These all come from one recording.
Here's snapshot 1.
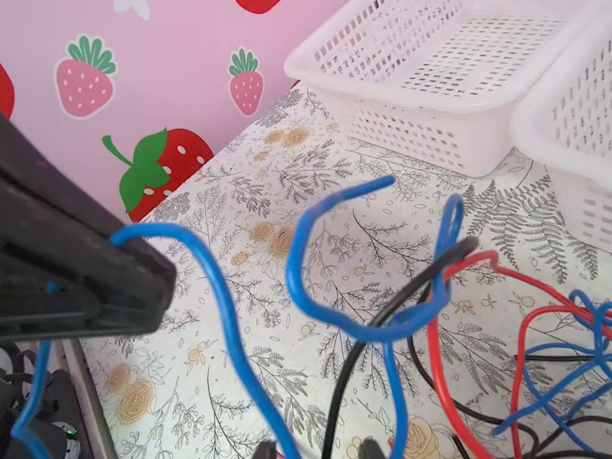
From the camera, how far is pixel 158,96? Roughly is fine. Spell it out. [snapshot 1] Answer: Five hundred sixty-three millimetres
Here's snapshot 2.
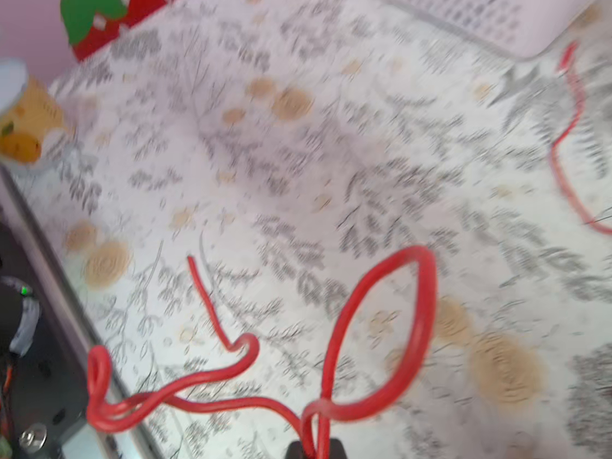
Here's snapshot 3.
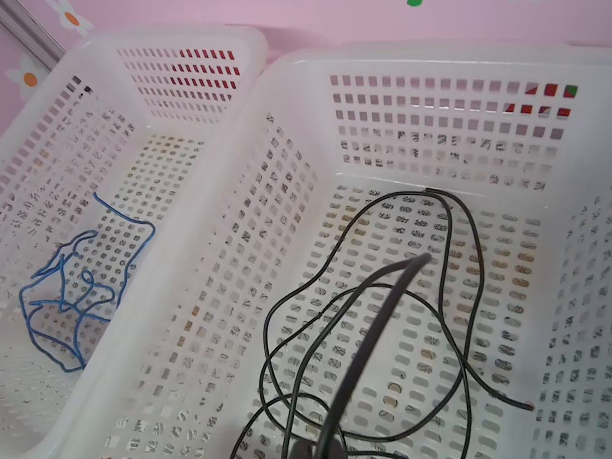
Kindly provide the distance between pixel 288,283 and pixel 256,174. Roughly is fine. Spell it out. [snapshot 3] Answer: Ninety millimetres
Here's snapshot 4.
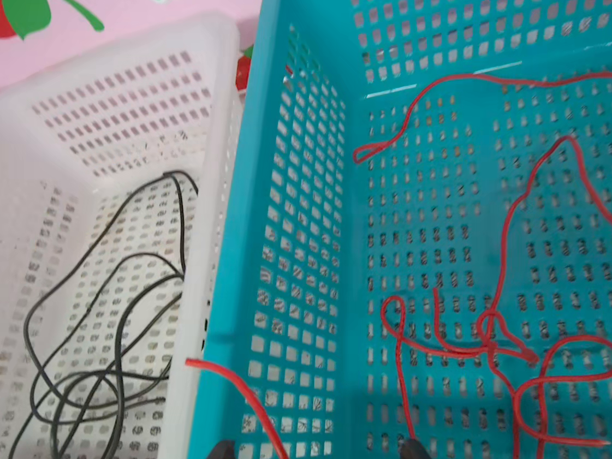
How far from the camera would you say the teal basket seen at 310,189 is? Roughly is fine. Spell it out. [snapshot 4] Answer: Two hundred thirty-three millimetres
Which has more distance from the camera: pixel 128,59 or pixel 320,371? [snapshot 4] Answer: Pixel 128,59
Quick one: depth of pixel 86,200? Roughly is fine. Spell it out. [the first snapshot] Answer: Seventy-seven millimetres
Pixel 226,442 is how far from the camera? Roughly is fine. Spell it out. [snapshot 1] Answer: Two hundred seventy-seven millimetres
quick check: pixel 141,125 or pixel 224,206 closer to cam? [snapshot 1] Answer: Pixel 224,206
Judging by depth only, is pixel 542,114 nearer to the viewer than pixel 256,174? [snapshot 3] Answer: Yep
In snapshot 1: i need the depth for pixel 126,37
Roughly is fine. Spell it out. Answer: Five hundred fourteen millimetres
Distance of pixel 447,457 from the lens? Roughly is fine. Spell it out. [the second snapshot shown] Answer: One hundred eighty-eight millimetres
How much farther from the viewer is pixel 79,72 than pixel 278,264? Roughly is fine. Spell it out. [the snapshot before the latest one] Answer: One hundred twelve millimetres
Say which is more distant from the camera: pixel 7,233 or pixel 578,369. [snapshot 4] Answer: Pixel 7,233
